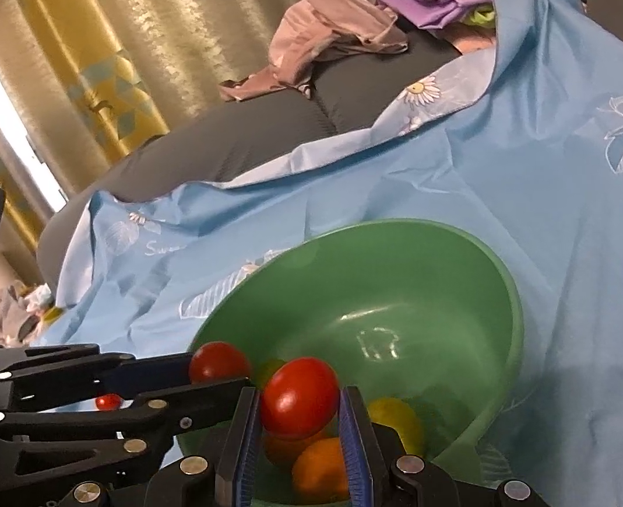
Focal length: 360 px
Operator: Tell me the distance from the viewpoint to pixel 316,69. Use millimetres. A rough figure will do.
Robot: 615 millimetres
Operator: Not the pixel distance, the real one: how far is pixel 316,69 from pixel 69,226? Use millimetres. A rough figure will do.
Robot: 631 millimetres
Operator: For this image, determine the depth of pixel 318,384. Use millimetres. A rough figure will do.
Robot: 108 millimetres
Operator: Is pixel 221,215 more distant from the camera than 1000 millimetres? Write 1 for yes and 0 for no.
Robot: 0
